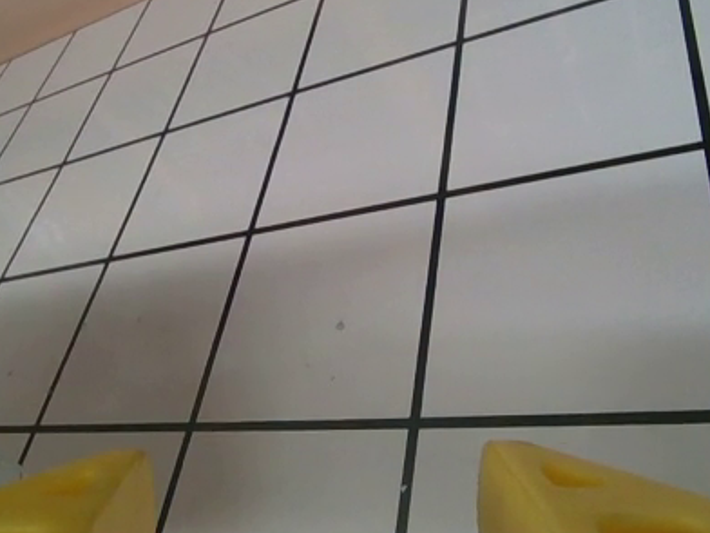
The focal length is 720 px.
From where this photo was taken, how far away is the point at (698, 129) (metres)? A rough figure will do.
0.26 metres
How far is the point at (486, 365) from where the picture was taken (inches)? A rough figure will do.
10 inches
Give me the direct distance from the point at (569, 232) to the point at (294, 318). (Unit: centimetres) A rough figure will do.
11 centimetres
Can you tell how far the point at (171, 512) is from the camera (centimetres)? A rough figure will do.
27 centimetres
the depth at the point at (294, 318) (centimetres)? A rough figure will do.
30 centimetres
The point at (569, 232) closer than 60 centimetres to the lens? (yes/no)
yes
